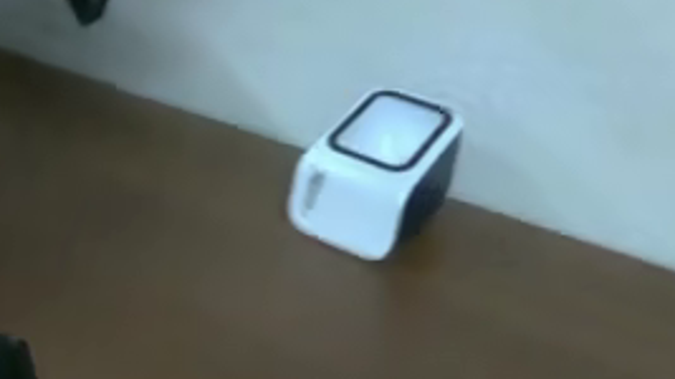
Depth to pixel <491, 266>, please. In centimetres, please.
61.7 cm
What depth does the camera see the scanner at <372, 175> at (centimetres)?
58.9 cm
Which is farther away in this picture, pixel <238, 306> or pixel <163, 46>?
Pixel <163, 46>
